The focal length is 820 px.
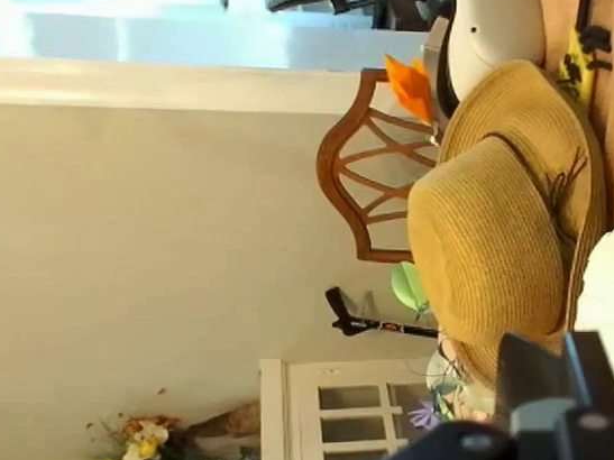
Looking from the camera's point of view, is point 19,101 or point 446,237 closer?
point 446,237

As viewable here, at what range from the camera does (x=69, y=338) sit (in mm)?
2453

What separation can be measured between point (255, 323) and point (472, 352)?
1.691 metres

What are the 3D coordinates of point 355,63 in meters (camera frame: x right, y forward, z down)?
(0.123, 2.055, -0.403)

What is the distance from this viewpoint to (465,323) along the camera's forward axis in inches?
28.45

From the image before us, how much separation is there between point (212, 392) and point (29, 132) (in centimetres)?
99.2

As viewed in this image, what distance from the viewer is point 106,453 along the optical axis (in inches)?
109.11

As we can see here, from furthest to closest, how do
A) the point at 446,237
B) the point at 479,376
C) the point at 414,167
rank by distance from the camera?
the point at 414,167, the point at 479,376, the point at 446,237

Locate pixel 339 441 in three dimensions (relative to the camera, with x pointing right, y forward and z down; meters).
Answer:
(0.092, 2.340, 0.605)

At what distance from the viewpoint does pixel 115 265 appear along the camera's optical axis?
2.299m

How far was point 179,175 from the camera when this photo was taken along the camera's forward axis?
7.011 ft

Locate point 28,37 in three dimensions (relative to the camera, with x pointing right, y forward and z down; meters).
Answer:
(-0.608, 2.053, -0.426)

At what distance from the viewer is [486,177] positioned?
70.2 centimetres

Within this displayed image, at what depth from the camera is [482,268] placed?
68.1cm

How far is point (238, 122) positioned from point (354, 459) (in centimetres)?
96.6

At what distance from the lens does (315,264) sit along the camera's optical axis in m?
2.347

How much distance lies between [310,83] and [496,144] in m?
1.303

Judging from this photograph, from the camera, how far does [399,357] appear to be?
8.564ft

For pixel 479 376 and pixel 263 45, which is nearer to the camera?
pixel 479 376

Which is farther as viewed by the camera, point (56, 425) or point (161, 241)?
point (56, 425)

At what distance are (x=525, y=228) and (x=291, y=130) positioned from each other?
1.428 metres

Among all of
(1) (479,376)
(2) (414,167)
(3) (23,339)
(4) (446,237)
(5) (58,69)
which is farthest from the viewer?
(3) (23,339)

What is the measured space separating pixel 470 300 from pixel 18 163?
63.67 inches
